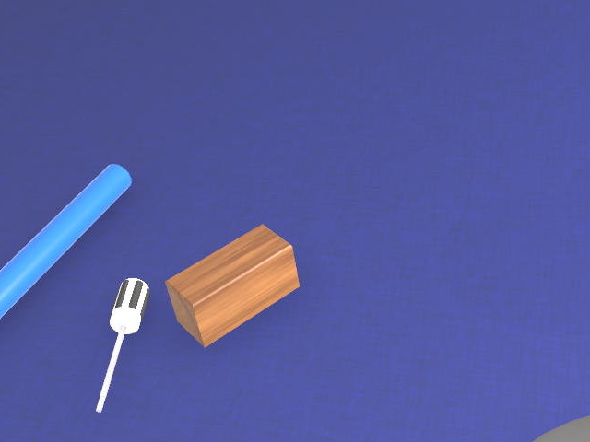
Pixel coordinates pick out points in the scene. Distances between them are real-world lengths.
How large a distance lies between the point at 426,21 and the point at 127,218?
40.6cm

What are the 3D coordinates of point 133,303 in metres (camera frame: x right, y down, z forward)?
(-0.113, 0.058, 0.605)

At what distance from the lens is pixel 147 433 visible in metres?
0.54

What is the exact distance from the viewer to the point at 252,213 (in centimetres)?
70.0

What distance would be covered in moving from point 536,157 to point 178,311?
32.3 centimetres

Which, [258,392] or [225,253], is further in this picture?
[225,253]

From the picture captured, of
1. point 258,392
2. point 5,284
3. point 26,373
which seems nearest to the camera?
point 258,392

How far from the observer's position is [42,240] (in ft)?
2.19

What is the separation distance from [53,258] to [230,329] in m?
0.17

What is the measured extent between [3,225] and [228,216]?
0.638 ft

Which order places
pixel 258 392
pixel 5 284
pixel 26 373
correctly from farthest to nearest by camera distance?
pixel 5 284 → pixel 26 373 → pixel 258 392

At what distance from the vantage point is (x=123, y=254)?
2.234 feet

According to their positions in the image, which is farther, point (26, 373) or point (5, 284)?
point (5, 284)

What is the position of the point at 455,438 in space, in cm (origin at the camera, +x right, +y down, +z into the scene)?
(9.5, 12.9, 50.4)

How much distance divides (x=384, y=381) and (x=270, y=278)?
4.38 inches

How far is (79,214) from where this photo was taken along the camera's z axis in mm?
693

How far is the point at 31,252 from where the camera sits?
658 millimetres

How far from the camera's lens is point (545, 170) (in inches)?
27.18

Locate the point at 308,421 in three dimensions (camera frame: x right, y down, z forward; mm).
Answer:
(8, 124, 529)

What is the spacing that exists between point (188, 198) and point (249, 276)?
164 millimetres

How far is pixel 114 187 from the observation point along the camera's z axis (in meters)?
0.72

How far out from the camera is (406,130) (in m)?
0.76
